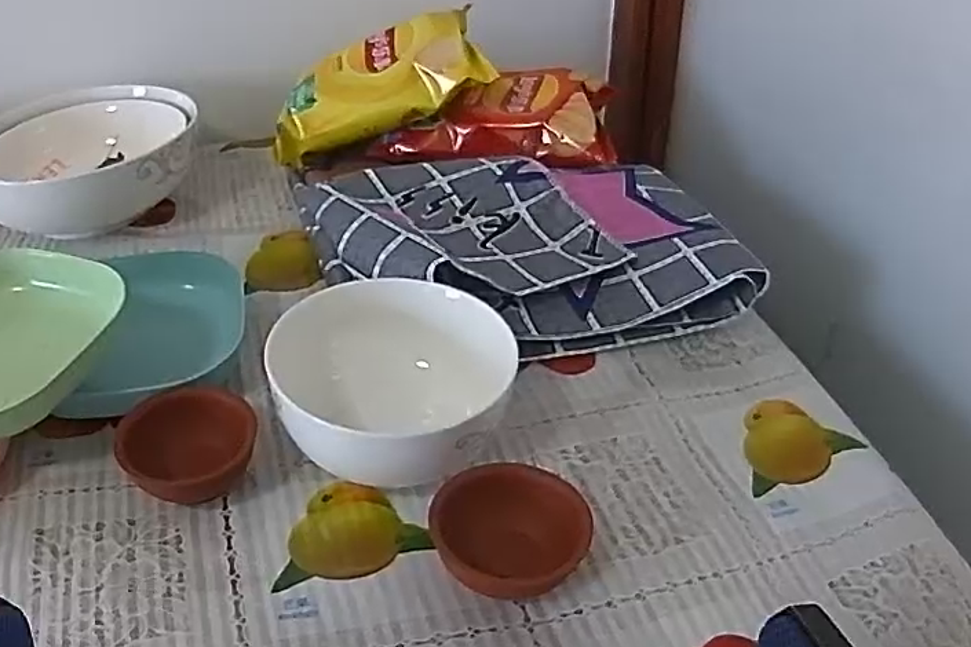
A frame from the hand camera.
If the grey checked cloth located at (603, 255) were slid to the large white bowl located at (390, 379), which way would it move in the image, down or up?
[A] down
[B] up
[A]
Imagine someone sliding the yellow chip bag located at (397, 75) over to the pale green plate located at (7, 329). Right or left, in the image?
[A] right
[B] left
[B]
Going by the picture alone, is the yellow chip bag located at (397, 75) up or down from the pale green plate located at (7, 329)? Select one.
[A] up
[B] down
[A]
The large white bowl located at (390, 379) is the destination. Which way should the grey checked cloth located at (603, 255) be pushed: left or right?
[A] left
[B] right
[A]
